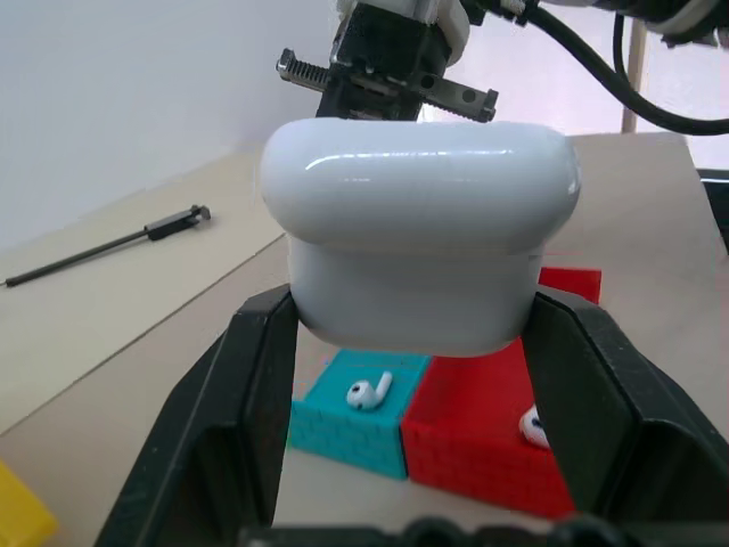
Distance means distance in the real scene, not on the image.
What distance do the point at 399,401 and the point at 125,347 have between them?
214mm

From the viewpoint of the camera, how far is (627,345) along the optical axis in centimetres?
6.9

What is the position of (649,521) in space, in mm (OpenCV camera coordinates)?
(41, 35, 63)

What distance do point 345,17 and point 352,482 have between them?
0.656 feet

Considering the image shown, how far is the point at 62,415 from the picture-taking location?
265mm

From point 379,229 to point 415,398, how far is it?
0.444 ft

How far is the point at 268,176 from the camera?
72 mm

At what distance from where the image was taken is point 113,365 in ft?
0.99

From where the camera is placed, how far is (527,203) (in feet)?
0.22

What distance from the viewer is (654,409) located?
0.06 metres

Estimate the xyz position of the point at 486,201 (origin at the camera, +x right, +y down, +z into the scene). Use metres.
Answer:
(0.019, -0.012, 0.068)

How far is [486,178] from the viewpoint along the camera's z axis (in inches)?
2.67

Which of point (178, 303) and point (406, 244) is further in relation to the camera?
point (178, 303)

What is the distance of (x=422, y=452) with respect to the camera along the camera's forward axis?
0.18 metres

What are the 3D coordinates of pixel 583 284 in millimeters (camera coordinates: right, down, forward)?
(129, 4, 261)

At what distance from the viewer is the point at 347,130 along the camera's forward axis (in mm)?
72

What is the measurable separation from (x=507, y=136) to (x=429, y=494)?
0.16 meters

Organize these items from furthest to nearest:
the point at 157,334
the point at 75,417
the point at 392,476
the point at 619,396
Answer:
1. the point at 157,334
2. the point at 75,417
3. the point at 392,476
4. the point at 619,396

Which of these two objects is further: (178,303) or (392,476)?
(178,303)

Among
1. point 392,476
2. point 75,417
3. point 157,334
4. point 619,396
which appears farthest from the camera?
point 157,334

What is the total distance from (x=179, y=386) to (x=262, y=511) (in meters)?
0.02

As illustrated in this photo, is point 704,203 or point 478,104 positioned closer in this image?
point 478,104
